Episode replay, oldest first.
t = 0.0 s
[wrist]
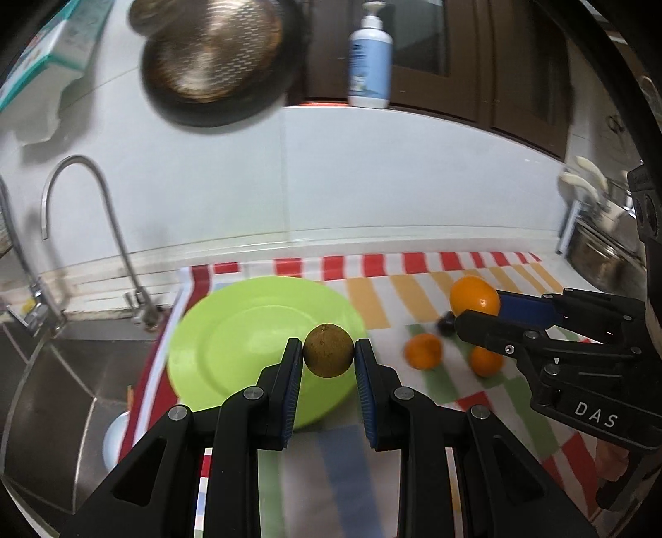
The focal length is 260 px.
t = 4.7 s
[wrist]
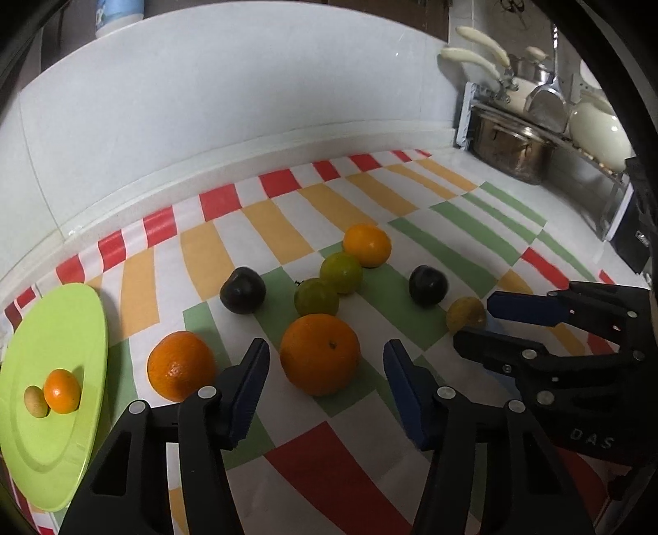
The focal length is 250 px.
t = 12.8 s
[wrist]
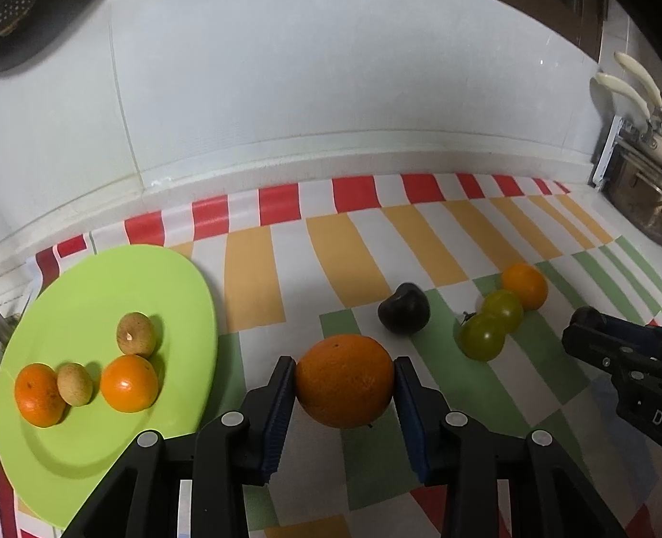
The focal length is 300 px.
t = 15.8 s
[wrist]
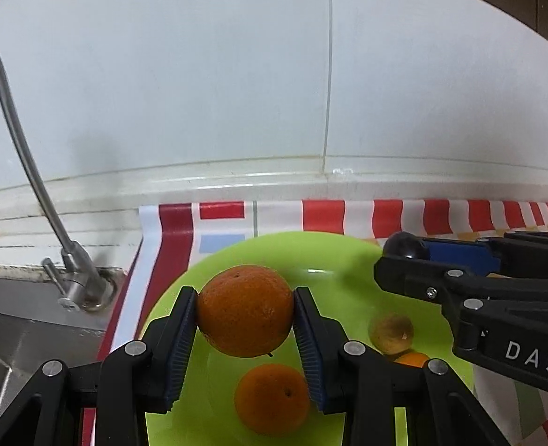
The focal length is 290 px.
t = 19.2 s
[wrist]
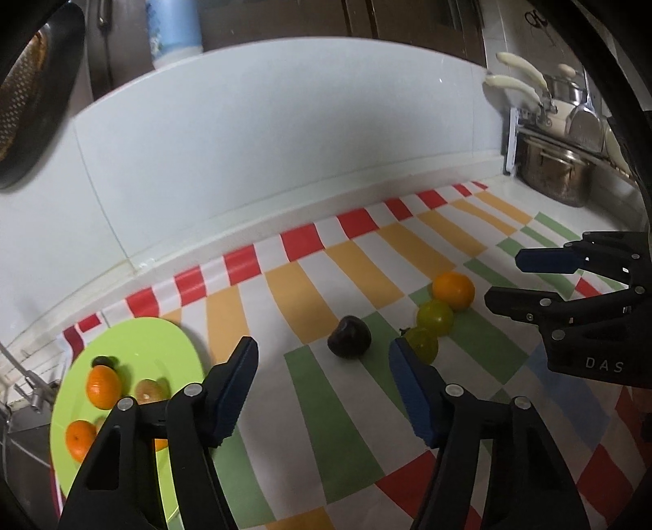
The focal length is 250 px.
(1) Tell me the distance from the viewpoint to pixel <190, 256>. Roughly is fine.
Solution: Approx. 254 millimetres
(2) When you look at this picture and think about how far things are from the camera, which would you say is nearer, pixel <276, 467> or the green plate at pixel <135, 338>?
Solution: Pixel <276, 467>
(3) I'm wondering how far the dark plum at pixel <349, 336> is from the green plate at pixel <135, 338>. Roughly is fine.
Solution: Approx. 210 millimetres
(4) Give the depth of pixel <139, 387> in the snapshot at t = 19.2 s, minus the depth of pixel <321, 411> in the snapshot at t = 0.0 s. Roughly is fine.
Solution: -58 millimetres
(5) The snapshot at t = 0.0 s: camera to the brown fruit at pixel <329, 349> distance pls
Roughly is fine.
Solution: Approx. 119 millimetres
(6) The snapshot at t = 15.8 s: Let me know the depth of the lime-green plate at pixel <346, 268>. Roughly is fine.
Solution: Approx. 220 millimetres
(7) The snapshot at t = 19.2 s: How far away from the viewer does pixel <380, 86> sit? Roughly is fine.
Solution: Approx. 248 millimetres
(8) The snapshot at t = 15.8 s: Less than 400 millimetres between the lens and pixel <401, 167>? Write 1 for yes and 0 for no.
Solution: 1
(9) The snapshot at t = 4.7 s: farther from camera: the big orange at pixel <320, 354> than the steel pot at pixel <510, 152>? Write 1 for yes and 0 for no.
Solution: 0
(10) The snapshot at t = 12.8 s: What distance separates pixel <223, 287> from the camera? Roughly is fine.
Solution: Approx. 200 millimetres
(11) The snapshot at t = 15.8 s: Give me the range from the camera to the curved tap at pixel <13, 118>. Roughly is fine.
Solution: Approx. 112 millimetres
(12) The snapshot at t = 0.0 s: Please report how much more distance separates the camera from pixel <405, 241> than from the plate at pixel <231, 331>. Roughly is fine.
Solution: Approx. 123 millimetres
